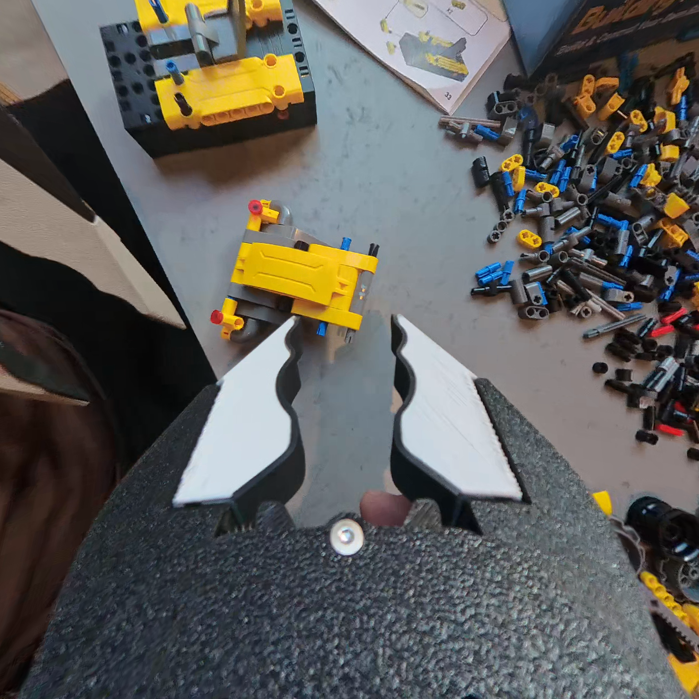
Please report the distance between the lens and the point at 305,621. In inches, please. About 1.7 in from the camera.
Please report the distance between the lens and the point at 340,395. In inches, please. About 7.3 in from the camera.
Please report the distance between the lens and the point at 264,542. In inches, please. About 2.0 in from the camera.
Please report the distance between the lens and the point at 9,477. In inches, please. About 7.4 in from the camera.
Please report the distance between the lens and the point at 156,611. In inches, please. About 1.7 in from the camera.
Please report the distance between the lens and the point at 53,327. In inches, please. About 10.6 in from the camera.
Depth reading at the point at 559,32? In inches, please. The point at 559,32 sits about 6.5 in away.
